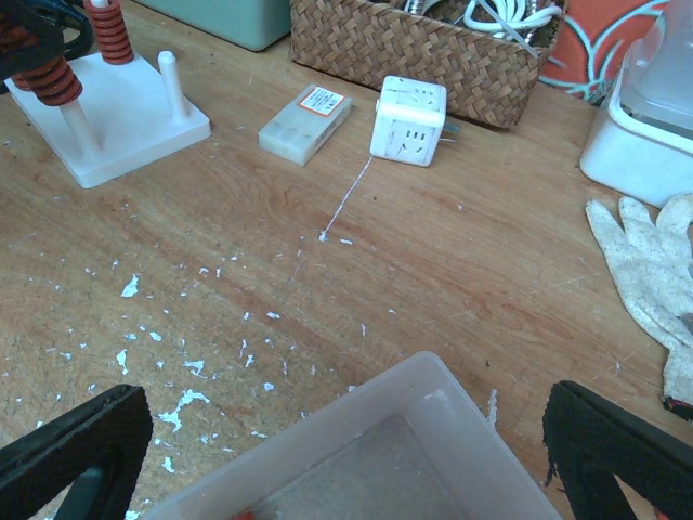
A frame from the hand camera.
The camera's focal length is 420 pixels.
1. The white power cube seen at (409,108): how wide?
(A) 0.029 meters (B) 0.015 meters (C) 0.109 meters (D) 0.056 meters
D
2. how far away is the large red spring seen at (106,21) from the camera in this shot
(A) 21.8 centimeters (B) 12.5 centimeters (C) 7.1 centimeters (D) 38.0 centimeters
D
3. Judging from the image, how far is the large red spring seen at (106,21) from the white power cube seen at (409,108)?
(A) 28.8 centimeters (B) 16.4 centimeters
A
